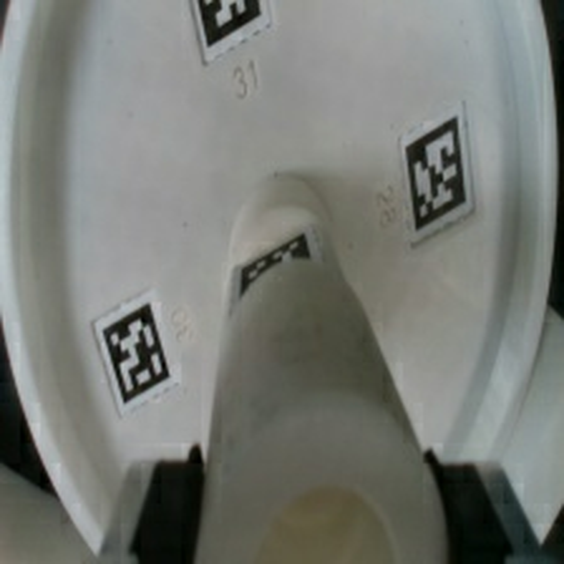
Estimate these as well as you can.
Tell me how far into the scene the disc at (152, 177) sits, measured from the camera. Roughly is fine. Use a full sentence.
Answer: From the viewpoint of this photo, the disc at (152, 177) is 15 cm away.
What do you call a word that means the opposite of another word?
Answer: An antonym
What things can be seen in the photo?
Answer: Pale round base, upright cylinder, square black-and-white markers, gripper fingers
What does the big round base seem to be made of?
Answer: Pale plastic, by the look of it
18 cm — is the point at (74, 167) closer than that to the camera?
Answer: yes
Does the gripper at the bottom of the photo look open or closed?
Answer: Its two dark fingers are apart, with a pale cylinder between them.
